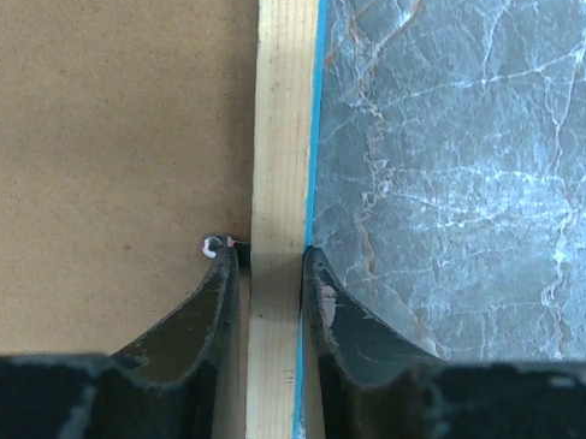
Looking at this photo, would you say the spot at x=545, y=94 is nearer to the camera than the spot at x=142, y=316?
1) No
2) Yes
2
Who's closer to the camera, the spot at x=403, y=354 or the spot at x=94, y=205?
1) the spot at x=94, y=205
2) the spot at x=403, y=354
2
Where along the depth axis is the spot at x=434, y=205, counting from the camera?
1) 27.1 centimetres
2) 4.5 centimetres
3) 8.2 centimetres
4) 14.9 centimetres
4
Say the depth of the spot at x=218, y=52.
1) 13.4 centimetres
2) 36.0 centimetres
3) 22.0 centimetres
1
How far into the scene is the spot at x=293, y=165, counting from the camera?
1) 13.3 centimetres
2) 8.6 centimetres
1
